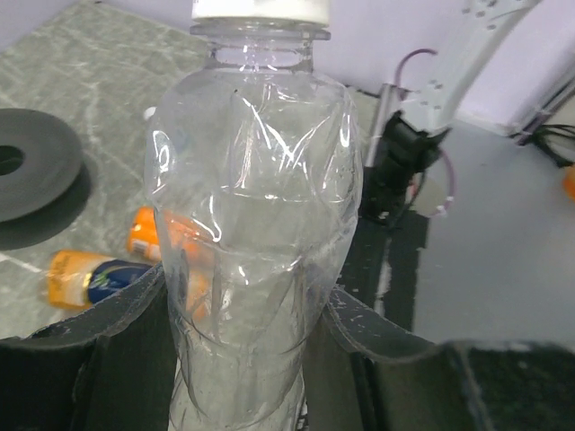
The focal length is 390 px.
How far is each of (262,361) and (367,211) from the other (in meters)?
0.556

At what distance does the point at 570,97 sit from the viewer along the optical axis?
766 mm

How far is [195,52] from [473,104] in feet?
1.982

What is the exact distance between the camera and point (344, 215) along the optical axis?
0.092 meters

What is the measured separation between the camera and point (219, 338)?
0.092m

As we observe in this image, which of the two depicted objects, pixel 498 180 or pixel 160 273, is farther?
pixel 498 180

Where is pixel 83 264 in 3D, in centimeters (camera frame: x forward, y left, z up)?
(42.6, 23.3, -5.6)

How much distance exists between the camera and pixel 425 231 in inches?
25.27

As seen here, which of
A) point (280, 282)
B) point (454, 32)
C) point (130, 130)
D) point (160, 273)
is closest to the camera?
point (280, 282)

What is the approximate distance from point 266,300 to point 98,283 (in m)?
0.398

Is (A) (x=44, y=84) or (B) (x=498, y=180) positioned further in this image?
(B) (x=498, y=180)

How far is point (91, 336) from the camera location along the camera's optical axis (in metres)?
0.070

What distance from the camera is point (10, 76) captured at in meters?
0.656

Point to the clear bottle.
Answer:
[253, 180]

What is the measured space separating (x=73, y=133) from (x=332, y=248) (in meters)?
0.550

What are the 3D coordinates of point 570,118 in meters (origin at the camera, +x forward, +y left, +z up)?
(0.926, -0.644, 0.221)

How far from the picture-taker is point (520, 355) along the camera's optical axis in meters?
0.035

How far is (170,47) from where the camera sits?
2.625 ft
